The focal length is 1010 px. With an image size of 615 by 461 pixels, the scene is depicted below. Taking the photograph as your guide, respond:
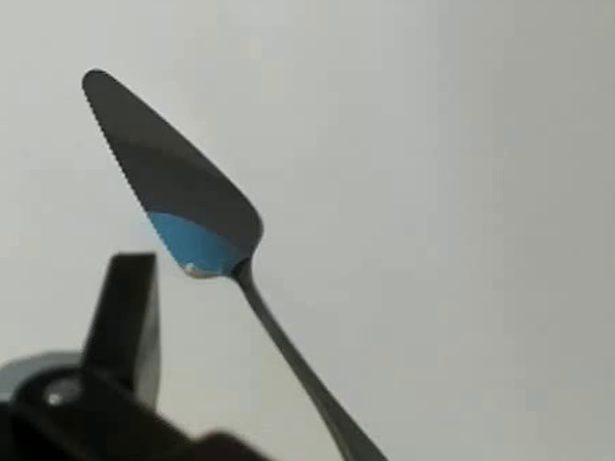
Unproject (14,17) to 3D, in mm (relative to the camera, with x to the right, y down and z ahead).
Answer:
(-148, -108, 497)

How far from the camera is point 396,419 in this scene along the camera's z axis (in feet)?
1.477

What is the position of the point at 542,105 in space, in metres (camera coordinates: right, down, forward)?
(0.095, -0.051, 0.413)

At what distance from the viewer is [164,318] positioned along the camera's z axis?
486 mm

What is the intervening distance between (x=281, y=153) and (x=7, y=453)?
0.350 metres

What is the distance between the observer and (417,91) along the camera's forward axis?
1.416 feet

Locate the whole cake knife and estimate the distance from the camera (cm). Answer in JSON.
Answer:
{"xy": [185, 178], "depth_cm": 47.3}

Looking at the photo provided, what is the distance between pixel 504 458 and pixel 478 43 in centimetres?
17.4

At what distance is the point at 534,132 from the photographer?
41.6cm

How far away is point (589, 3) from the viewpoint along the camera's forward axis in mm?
403

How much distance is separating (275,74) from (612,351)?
184mm

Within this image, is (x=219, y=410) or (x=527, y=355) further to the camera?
(x=219, y=410)

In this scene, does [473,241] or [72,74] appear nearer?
[473,241]

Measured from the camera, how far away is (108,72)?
18.98 inches

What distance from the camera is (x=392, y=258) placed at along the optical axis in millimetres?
443

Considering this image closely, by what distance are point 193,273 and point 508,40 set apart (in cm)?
17.9

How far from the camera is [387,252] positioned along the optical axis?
0.443m

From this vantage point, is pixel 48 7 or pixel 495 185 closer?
pixel 495 185
